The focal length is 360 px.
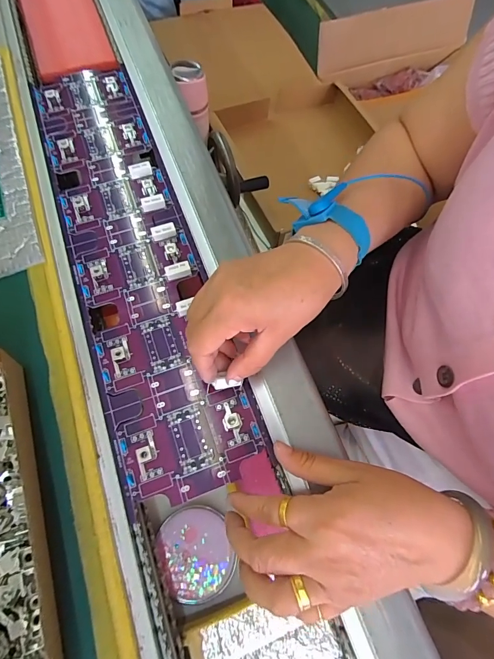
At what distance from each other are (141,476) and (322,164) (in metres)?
0.603

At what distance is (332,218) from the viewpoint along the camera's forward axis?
0.267m

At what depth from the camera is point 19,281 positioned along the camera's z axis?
318 mm

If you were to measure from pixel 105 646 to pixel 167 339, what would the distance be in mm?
204

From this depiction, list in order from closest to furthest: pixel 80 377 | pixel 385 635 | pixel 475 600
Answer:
pixel 475 600, pixel 385 635, pixel 80 377

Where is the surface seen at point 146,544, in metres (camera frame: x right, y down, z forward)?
(-0.071, 0.152, 0.257)

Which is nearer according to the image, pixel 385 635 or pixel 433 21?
pixel 385 635

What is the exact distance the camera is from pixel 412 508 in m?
0.220

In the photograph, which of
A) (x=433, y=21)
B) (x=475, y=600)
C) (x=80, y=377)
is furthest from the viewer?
(x=433, y=21)

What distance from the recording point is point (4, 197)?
0.340 metres

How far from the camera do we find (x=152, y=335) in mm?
310

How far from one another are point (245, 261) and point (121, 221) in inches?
6.64

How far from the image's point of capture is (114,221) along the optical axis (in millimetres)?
354

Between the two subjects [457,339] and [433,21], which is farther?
[433,21]

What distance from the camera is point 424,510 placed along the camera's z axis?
8.69 inches

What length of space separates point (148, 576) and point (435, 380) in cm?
24.0

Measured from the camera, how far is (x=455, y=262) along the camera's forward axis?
23.8cm

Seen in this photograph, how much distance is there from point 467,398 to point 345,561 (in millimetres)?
129

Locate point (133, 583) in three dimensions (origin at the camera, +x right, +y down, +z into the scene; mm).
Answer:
(-75, 168, 241)

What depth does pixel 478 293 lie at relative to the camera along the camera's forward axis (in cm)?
22.5

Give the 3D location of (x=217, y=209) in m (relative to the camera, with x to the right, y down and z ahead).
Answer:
(-0.028, -0.114, 0.348)

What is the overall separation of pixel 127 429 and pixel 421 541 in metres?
0.210

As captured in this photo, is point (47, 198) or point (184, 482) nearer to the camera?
point (184, 482)
